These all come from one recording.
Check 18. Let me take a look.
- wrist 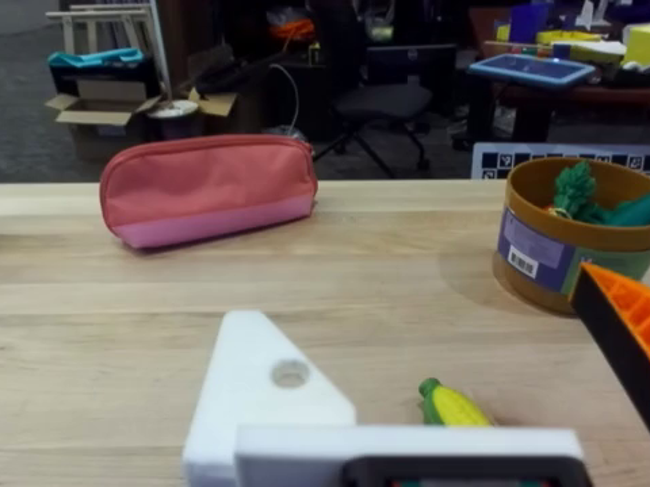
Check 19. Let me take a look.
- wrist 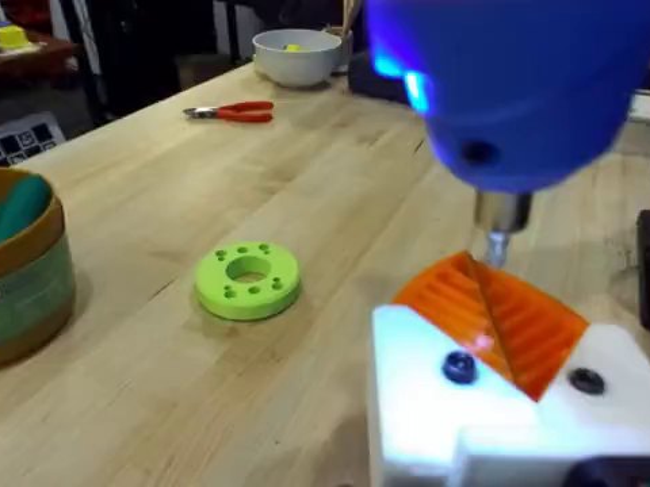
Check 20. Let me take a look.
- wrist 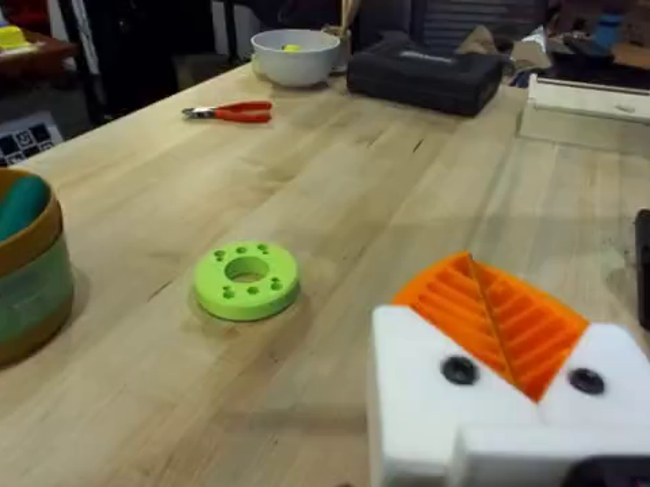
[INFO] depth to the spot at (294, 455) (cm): 30.8
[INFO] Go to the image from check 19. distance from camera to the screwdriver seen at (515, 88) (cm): 7.4
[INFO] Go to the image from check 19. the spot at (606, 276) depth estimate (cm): 45.2
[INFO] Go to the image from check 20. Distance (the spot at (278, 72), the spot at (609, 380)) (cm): 80.8
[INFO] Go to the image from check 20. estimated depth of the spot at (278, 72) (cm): 83.7
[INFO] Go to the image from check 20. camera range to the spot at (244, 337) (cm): 38.8
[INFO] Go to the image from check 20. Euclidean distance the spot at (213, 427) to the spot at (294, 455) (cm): 5.7
